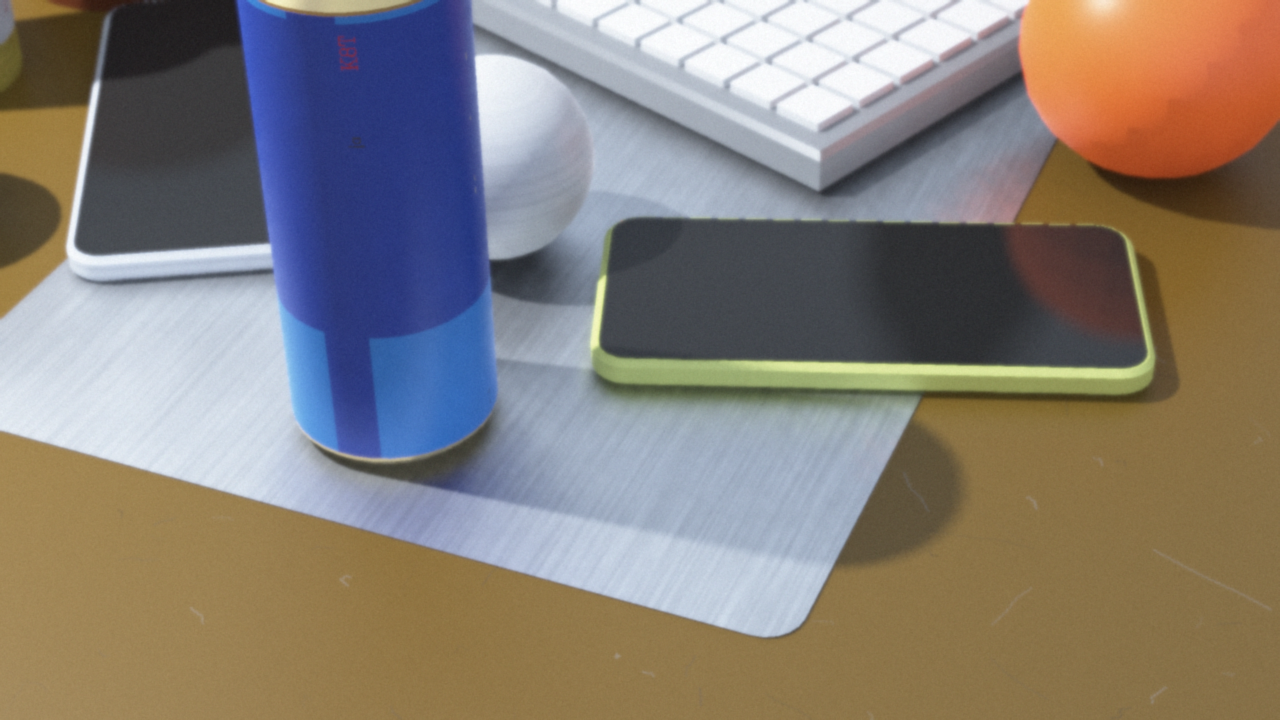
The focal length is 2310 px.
1. Checking: how far is the phone at 170,149 from my camera right now?
69.3 cm
2. Would you say point 147,308 sits under 150 cm away from the camera? Answer yes or no.
yes
3. Which is the closer of the two, point 750,303 or point 1009,651?
point 1009,651
4. Point 730,33 — depth?
72.9 cm
5. i need the depth for point 98,119
70.8 cm
6. Does point 992,10 or point 487,127 sit farther from the camera?
point 992,10
